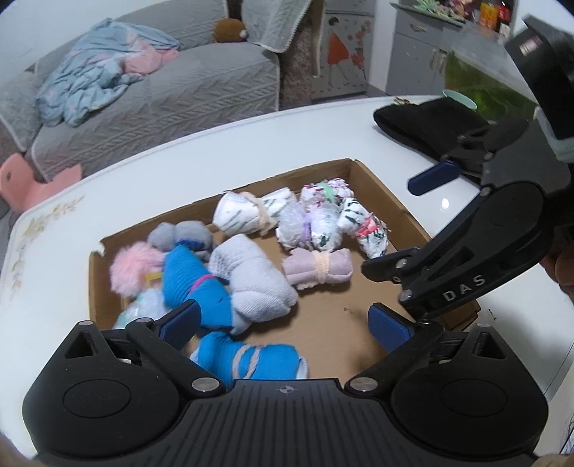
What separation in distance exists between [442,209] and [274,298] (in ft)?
0.881

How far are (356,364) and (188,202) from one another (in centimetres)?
27.9

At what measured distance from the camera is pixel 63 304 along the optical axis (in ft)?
0.811

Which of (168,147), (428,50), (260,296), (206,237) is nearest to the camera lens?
(260,296)

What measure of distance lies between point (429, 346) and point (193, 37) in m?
1.662

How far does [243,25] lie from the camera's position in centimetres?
105.9

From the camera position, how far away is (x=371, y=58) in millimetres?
1329

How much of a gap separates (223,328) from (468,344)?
0.176 meters

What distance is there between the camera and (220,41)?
3.719ft

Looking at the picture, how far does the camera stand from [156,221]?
0.849 feet

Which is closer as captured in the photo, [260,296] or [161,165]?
[260,296]

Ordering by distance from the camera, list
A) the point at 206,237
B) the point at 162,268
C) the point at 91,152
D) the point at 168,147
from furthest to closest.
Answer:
1. the point at 91,152
2. the point at 168,147
3. the point at 206,237
4. the point at 162,268

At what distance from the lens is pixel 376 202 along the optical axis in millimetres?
286

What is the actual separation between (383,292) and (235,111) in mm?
1062

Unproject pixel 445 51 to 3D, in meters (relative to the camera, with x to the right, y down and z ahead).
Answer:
(0.759, -0.910, 0.865)

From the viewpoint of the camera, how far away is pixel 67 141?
2.466 feet

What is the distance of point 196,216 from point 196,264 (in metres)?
0.072

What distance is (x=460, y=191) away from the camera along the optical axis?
0.346 meters

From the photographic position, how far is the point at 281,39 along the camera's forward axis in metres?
0.870

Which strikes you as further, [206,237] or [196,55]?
[196,55]

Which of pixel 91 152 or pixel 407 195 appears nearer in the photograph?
pixel 407 195

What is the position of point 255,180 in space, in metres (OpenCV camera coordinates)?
(-0.043, -0.085, 0.358)

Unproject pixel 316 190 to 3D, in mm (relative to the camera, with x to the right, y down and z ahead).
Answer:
(31, -55, 281)
